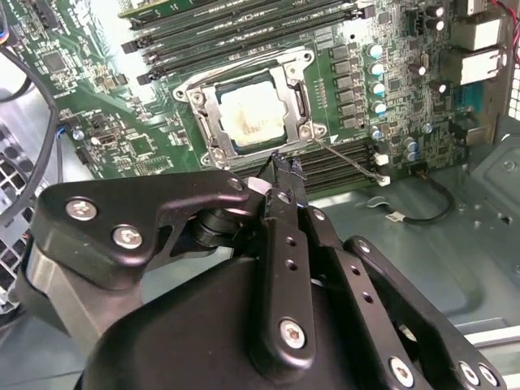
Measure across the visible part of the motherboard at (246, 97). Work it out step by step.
True size ≈ 30.6 cm
Opposite edges: (55, 97), (483, 97)
Size in pixels = 483 - 55 = 428 px
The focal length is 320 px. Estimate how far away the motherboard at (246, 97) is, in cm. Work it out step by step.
Depth = focal length * true size / size in pixels = 320 * 30.6 / 428 = 22.9 cm
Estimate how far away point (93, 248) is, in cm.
6.3
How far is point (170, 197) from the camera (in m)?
0.088
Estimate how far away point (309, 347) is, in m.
0.062
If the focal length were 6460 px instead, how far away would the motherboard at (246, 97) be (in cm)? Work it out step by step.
Depth = focal length * true size / size in pixels = 6460 * 30.6 / 428 = 461.9 cm
